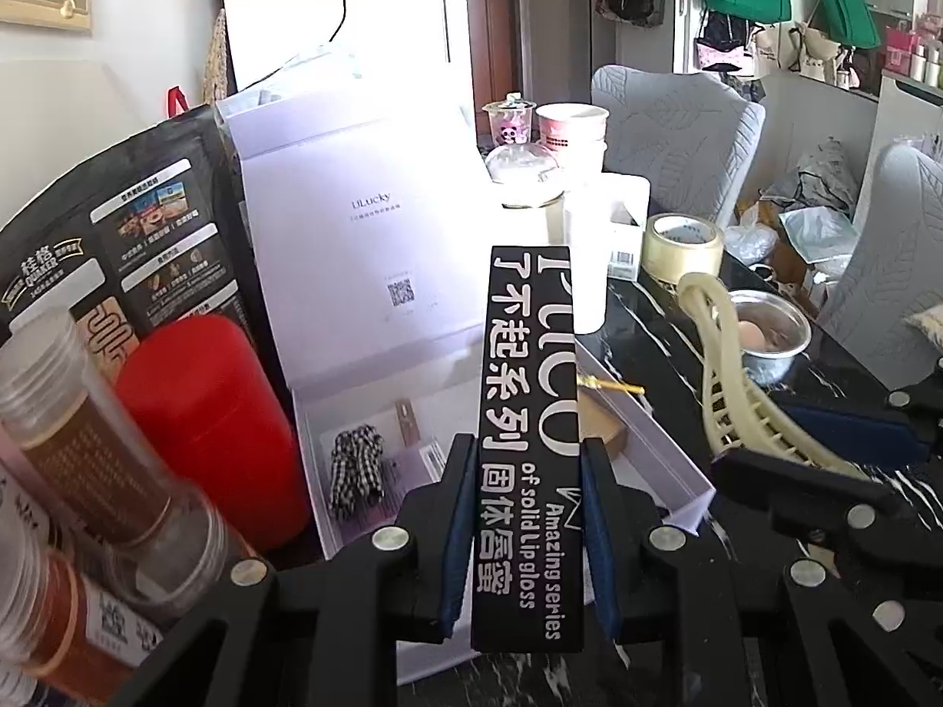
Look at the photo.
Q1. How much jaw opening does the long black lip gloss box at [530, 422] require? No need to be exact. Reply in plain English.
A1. The long black lip gloss box at [530, 422] measures 25 mm across.

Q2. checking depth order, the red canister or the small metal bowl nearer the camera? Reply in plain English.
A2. Of the red canister and the small metal bowl, the camera is closer to the red canister.

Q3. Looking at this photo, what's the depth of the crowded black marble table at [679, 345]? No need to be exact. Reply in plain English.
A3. The crowded black marble table lies at roughly 445 mm from the camera.

